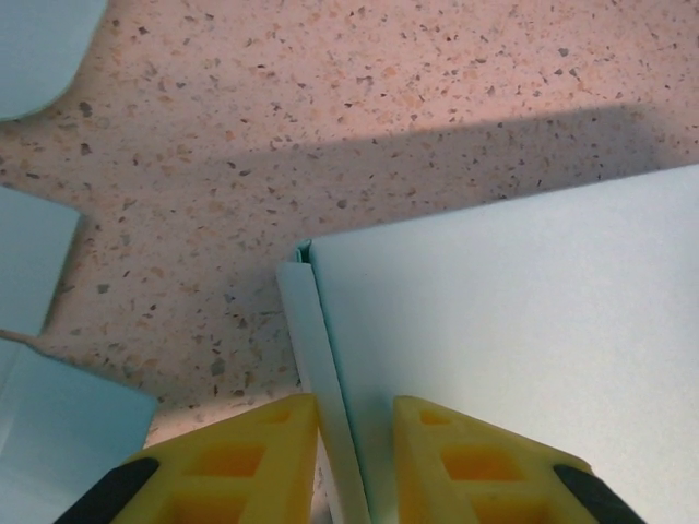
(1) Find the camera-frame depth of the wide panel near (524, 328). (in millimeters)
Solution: 103 mm
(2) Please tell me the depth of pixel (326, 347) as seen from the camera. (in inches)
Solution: 3.6 in
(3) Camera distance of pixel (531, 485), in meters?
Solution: 0.058 m
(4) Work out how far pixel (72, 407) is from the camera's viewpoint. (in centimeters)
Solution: 11.2 cm
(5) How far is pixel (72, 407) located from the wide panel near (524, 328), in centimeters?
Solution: 11.9 cm
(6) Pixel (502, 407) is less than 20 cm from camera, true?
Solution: yes
